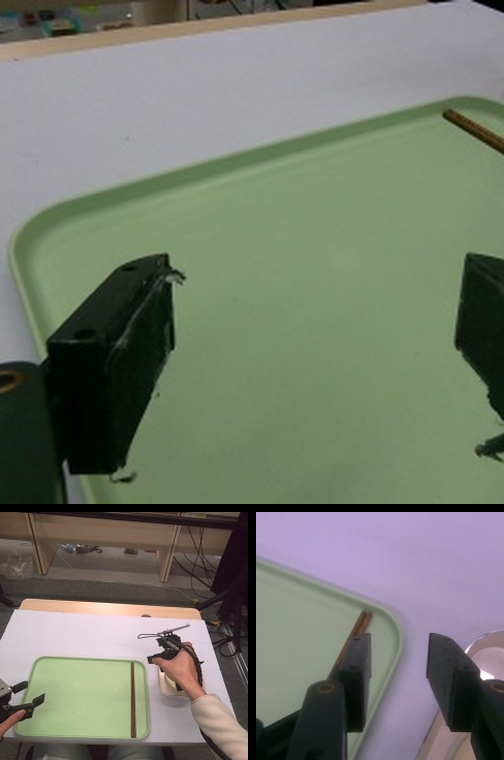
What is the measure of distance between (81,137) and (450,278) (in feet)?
0.841

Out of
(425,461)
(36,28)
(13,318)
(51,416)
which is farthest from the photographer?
(36,28)

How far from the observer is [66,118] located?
339mm

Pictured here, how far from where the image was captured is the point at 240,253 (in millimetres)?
244

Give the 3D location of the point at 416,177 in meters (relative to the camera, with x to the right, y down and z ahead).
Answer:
(0.112, -0.050, 0.301)

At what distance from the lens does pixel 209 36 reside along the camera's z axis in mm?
466

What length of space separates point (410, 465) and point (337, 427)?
0.030 meters

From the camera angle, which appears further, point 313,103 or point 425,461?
point 313,103

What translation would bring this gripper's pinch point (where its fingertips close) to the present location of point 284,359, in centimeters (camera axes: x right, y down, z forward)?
(-0.3, 4.0, 8.6)

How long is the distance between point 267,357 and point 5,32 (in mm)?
2236

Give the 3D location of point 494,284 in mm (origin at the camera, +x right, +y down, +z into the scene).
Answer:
(46, 6, 84)

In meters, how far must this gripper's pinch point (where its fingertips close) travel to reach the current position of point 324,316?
0.108

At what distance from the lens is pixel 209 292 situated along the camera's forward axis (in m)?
0.224

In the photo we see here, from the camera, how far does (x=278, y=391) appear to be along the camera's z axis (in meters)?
0.188

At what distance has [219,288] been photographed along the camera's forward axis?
22.6cm

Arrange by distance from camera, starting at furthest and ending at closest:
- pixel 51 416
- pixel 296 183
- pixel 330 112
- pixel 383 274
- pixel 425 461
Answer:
pixel 330 112
pixel 296 183
pixel 383 274
pixel 425 461
pixel 51 416

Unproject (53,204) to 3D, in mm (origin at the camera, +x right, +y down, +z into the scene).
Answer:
(-105, -25, 248)

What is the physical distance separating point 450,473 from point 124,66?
0.391 meters

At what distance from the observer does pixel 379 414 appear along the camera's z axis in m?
0.182

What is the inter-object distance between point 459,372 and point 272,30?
1.376 feet

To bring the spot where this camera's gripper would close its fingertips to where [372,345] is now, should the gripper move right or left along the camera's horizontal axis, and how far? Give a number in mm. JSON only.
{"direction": "right", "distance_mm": 38}

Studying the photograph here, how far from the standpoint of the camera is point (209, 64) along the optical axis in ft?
1.374

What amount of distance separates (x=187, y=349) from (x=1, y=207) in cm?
14.8

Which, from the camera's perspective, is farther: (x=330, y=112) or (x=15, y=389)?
(x=330, y=112)

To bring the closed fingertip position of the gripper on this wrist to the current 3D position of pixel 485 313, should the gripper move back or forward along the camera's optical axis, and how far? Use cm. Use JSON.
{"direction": "back", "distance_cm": 2.6}

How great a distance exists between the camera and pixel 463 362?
0.201 m

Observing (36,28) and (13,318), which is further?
(36,28)
